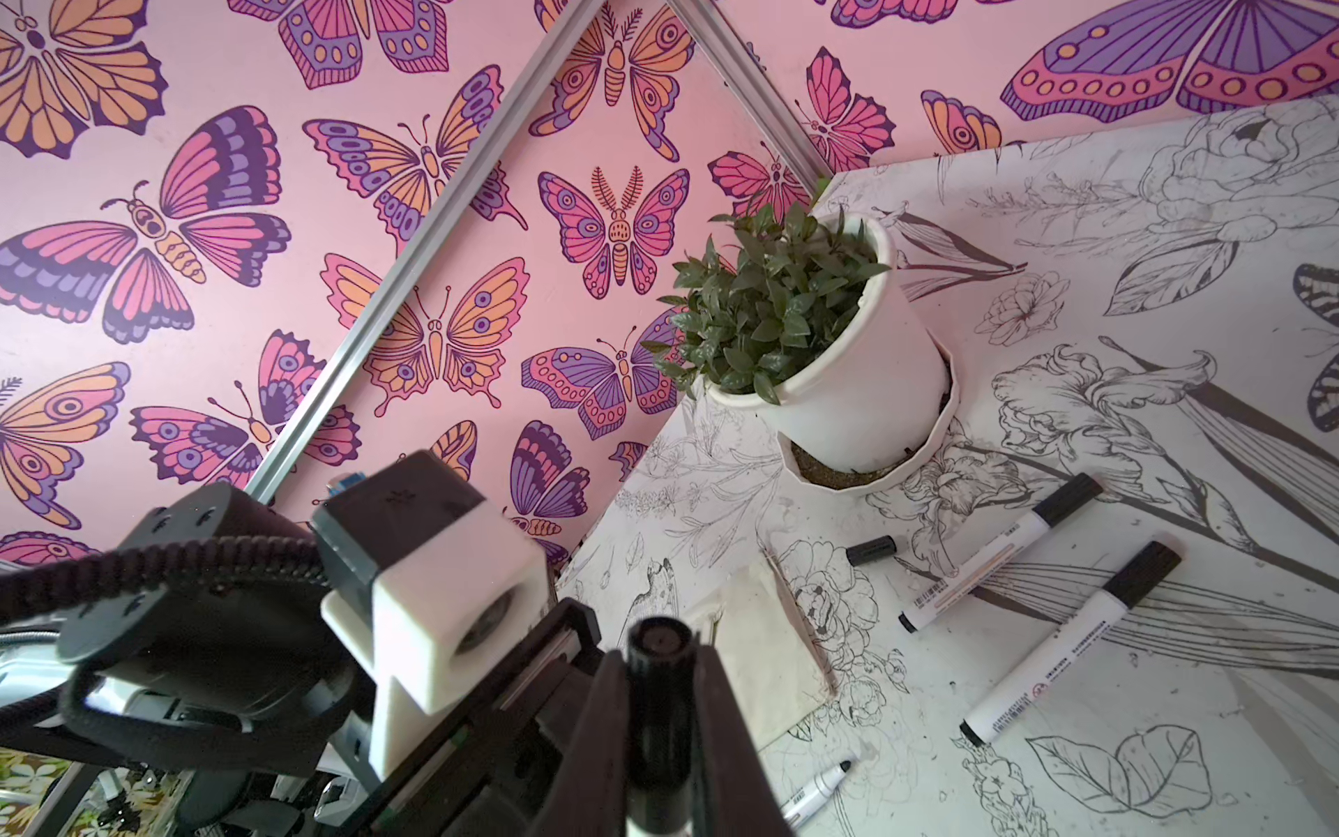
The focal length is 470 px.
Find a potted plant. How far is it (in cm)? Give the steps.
Location: (830, 399)
Opposite edges: (689, 258), (944, 394)
Apparent span = sqrt((944 - 689)^2 + (394 - 258)^2) = 289 px
True span ≈ 21.9 cm
Depth = focal length * true span / apparent span = 470 * 21.9 / 289 = 35.6 cm
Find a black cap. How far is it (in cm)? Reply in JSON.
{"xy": [1155, 562], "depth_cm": 23.9}
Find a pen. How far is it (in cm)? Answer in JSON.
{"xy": [811, 797], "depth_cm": 30.1}
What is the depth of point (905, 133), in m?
0.564
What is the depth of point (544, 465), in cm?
73.2
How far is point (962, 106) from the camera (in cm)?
48.6
